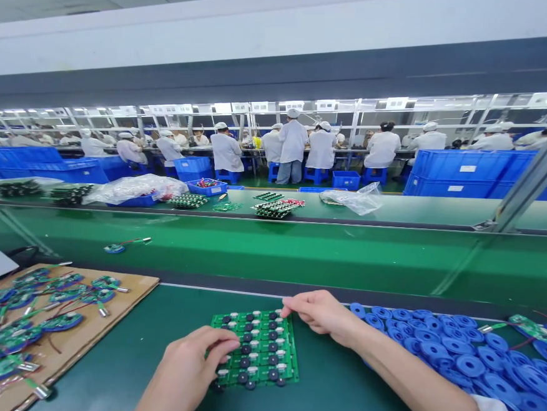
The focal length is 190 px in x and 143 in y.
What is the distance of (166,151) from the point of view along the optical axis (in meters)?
4.047

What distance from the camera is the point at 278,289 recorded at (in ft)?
1.153

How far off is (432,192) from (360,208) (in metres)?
1.608

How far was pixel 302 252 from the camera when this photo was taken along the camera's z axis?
495 mm

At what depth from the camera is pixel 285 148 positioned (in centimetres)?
313.0

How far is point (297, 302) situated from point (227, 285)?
0.173 m

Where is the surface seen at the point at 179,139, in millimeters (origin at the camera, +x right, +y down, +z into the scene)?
(-2254, -2100, 5004)

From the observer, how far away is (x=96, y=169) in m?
2.863

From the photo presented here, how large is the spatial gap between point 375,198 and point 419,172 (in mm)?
1539

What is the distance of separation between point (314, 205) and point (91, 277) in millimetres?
715

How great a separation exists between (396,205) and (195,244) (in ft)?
2.596

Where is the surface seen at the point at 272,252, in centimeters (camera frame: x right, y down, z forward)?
(-0.1, 16.2, 50.5)

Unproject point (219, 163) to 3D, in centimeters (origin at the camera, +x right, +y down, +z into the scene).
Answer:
(-93.5, -96.0, 352.3)

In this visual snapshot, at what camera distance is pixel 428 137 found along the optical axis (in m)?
2.667

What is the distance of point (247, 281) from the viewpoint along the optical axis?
1.279 ft

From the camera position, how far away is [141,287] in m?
0.387

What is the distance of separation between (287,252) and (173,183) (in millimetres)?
775

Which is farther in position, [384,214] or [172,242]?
[384,214]

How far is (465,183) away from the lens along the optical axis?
1.641 m
